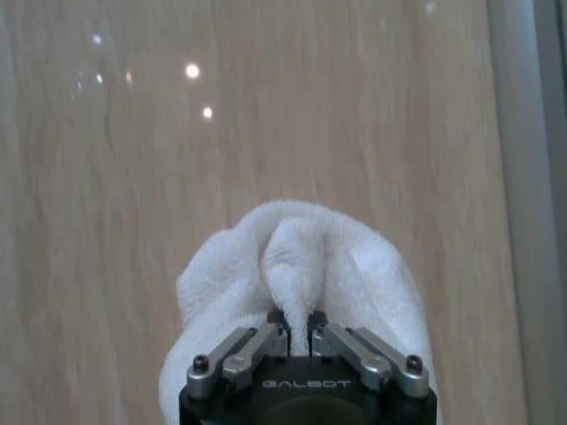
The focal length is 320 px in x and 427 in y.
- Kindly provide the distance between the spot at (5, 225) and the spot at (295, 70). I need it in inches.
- 10 in
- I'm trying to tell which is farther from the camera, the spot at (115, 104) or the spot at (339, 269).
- the spot at (115, 104)
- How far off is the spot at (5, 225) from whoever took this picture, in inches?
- 10 in
